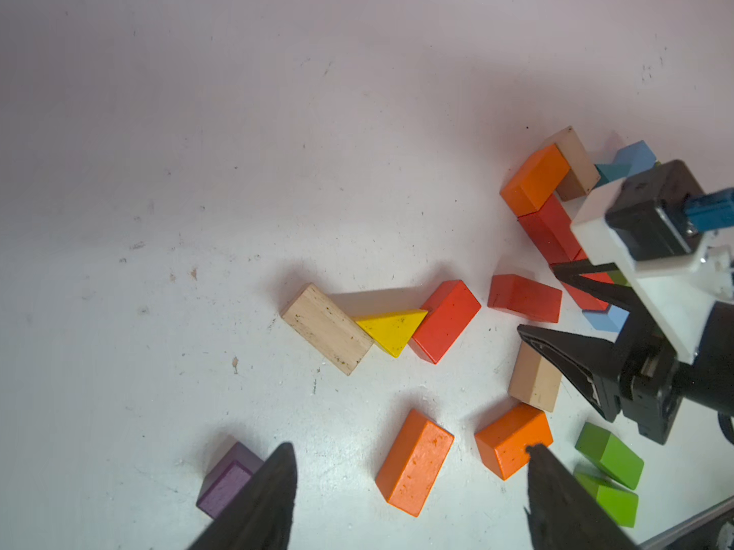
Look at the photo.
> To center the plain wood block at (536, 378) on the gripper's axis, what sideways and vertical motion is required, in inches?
4.4 in right, then 4.9 in down.
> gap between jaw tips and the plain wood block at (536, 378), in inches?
9.2 in.
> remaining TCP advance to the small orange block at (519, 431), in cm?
13.6 cm.
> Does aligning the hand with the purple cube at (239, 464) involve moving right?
No.
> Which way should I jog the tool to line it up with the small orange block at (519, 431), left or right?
Right.
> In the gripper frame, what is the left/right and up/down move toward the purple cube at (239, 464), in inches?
4.0 in left, then 4.1 in down.
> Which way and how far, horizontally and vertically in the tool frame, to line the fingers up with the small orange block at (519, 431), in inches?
3.7 in right, then 6.1 in down.
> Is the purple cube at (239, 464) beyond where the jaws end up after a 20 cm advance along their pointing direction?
No.
